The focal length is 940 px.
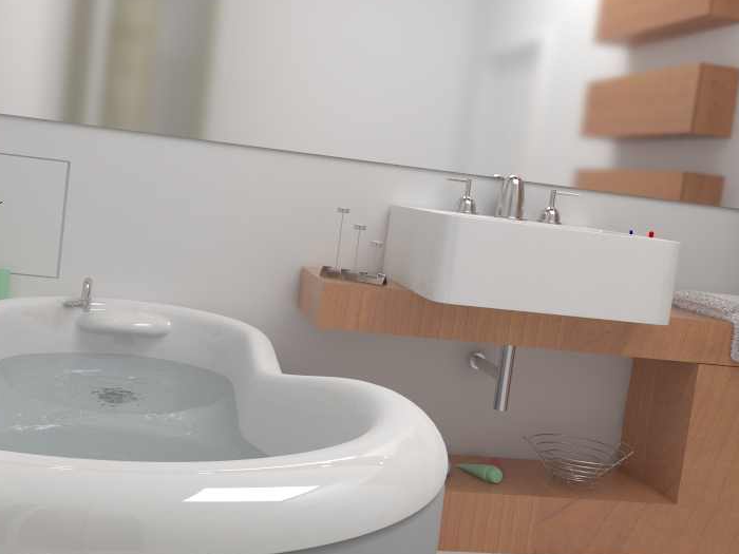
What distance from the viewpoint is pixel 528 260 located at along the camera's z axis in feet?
7.72

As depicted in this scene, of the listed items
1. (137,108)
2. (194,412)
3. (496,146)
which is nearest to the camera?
(194,412)

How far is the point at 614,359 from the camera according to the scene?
305 centimetres

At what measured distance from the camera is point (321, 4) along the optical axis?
269cm

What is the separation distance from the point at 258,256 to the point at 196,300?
219 mm

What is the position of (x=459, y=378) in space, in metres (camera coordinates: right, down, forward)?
(0.28, 0.32, 2.94)

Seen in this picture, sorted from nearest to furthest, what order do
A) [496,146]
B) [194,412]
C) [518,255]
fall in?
[194,412], [518,255], [496,146]

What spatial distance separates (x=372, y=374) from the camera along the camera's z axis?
2.87 meters

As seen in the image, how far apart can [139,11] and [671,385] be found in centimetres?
189

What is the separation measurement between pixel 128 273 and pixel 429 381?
0.97 metres

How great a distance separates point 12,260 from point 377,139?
1105mm

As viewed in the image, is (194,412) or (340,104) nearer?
(194,412)

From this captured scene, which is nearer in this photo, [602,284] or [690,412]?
[602,284]

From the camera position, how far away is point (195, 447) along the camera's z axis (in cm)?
177

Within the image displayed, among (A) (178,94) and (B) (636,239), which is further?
(A) (178,94)

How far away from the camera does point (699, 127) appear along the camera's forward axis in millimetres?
3010

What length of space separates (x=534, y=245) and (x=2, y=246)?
1455 mm

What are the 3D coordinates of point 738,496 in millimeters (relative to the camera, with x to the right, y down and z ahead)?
(1073, 639, 2798)

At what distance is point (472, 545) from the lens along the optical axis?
8.60 feet

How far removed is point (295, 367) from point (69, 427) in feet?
3.51

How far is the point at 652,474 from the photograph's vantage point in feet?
9.47

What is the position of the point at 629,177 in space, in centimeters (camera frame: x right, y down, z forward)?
(82, -31, 298)

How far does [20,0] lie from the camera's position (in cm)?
250
